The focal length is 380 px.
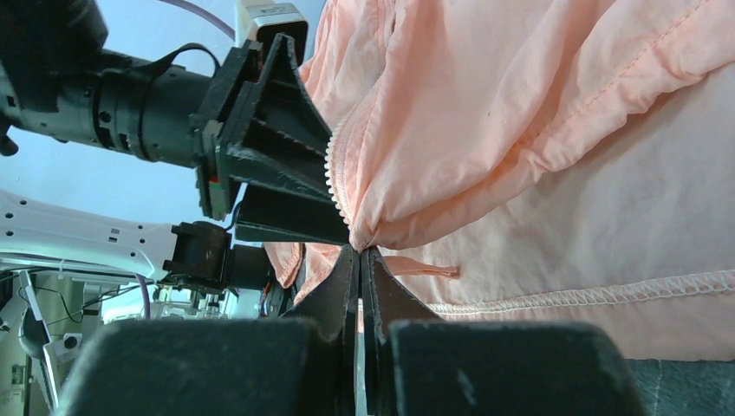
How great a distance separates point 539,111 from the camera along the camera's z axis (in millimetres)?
132

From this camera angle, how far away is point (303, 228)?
22.6cm

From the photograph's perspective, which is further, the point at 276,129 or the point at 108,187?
the point at 108,187

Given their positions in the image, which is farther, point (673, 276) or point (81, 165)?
point (81, 165)

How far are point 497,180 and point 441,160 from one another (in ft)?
0.073

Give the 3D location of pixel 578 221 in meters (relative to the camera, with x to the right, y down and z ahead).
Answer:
(0.076, 0.004, 0.132)

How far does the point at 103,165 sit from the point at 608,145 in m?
0.816

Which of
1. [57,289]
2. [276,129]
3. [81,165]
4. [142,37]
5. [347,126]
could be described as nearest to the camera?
[347,126]

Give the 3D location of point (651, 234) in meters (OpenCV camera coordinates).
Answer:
(0.084, 0.007, 0.110)

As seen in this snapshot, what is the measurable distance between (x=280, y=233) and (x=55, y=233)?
32.9 cm

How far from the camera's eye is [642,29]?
0.110m

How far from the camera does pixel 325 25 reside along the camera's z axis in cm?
49.5

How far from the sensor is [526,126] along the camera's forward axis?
12.9cm

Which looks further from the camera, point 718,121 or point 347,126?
point 347,126

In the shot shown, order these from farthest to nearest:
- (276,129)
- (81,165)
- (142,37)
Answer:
(81,165), (142,37), (276,129)

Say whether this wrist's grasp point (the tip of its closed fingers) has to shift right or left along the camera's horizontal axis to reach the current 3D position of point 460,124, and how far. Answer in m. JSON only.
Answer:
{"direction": "right", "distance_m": 0.038}

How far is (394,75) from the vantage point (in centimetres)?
15.6

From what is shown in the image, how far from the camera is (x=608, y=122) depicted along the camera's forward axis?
0.116m

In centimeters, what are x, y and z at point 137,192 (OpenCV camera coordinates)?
(-45.2, -3.3, 73.8)

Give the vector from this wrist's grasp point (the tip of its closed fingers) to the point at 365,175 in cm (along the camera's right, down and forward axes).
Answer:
(0.1, -2.9, -1.0)

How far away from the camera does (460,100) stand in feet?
0.492

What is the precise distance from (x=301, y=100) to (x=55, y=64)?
11.6cm

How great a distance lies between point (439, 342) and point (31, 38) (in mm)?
213

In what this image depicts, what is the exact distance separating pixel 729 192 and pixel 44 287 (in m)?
0.976

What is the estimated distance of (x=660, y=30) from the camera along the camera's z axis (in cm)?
10.7

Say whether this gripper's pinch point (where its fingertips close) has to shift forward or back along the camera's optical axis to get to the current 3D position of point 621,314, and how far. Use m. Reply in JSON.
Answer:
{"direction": "back", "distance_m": 0.036}

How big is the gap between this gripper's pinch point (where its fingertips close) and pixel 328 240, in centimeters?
8.1
